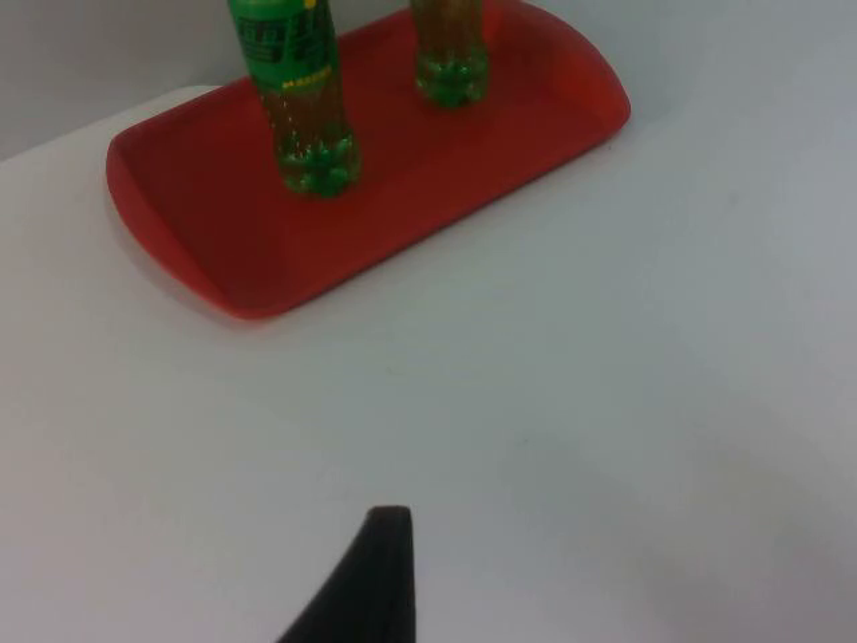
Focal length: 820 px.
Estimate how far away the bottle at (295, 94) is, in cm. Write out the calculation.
Actual size ≈ 5.4 cm
Endpoints: (262, 102), (340, 84)
Size in pixels = √((340 − 262)² + (102 − 84)²) = 80 px
Distance from the camera = focal length × actual size ÷ size in pixels = 820 × 5.4 ÷ 80 = 55.4 cm
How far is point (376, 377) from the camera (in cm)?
50.4
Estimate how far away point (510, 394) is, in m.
0.486
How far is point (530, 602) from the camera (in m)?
0.405
